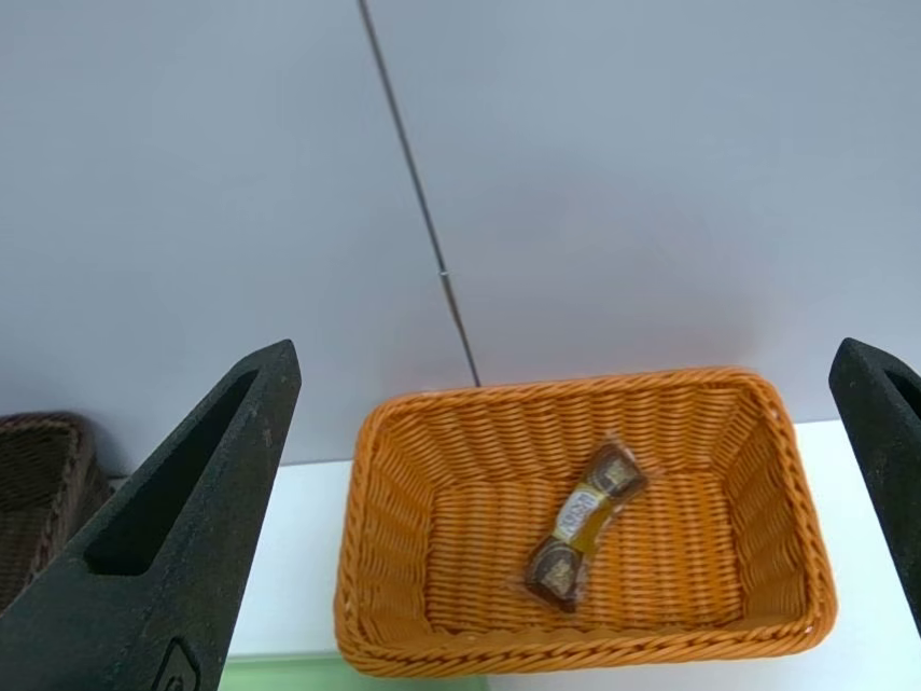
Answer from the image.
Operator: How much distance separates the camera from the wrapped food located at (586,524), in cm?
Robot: about 47.6 cm
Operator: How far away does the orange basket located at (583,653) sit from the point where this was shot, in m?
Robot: about 0.393 m
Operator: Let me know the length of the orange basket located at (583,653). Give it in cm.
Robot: about 29.7 cm
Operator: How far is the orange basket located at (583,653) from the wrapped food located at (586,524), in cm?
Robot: about 10.2 cm
